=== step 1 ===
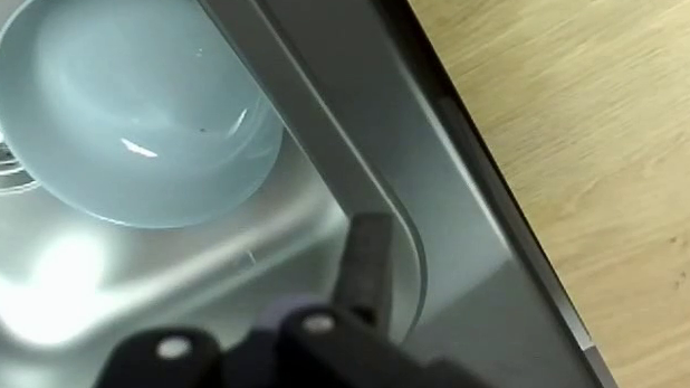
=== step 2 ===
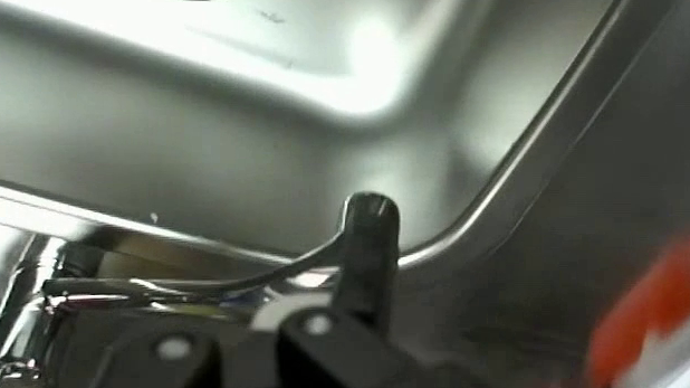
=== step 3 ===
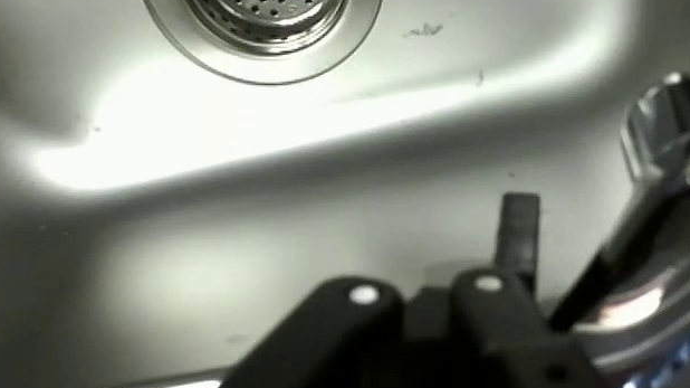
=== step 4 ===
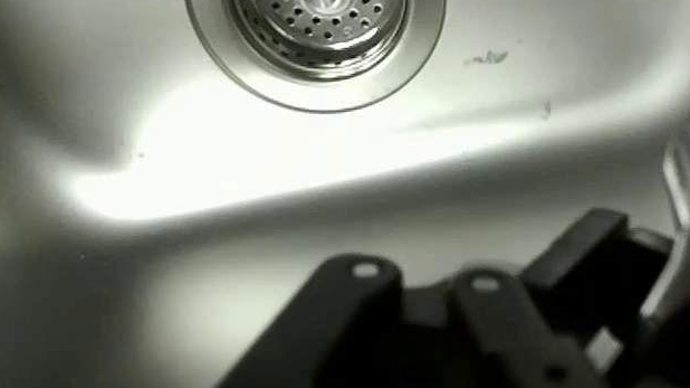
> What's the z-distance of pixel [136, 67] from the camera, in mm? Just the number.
429
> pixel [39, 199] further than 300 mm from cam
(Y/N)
Y.
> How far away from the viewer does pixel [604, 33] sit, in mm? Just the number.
392
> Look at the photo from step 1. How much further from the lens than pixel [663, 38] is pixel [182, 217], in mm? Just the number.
146
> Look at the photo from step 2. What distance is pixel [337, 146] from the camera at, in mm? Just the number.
636
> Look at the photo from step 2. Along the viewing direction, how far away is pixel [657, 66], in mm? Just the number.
499
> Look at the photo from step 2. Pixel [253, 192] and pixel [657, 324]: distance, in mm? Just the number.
350
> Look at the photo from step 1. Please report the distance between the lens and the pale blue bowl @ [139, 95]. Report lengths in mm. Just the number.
621
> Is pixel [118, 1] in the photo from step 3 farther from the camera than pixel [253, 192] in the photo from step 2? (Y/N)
N.
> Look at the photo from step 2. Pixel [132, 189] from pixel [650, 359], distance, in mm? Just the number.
448
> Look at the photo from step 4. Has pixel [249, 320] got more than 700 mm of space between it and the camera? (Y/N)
N.
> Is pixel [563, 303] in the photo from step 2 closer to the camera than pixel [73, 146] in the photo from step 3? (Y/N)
N.
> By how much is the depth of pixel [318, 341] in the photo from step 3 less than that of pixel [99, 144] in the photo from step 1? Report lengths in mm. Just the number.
517
